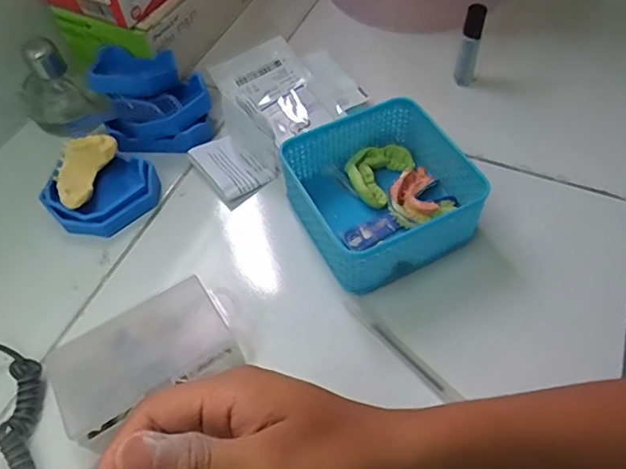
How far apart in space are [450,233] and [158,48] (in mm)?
336

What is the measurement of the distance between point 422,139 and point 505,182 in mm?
87

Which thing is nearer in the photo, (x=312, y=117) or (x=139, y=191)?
(x=139, y=191)

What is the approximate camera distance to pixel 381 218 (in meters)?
0.45

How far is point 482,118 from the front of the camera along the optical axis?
578 millimetres

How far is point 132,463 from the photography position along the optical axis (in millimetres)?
205

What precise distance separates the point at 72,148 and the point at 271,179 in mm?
176

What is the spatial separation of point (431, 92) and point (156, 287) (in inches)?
17.43

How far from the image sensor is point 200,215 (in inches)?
28.56

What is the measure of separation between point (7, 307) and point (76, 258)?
2.47 inches

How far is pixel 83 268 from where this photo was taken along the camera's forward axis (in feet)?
1.48

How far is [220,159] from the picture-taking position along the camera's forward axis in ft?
1.64

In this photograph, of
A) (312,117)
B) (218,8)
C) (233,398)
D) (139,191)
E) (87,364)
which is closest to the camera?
(233,398)

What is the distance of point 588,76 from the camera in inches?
31.27

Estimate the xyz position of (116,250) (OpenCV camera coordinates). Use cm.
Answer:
(-16.8, 1.3, 46.3)

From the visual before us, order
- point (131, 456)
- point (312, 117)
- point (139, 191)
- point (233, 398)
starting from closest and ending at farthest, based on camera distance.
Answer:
point (131, 456) → point (233, 398) → point (139, 191) → point (312, 117)

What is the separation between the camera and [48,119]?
1.771ft

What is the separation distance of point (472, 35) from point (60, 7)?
1.310ft

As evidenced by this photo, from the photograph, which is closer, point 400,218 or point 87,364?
point 87,364

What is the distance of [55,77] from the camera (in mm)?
516

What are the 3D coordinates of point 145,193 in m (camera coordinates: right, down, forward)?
(-0.146, -0.036, 0.471)

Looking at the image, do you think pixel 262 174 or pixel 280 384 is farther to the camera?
pixel 262 174

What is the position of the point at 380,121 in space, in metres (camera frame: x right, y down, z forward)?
(0.061, -0.101, 0.468)
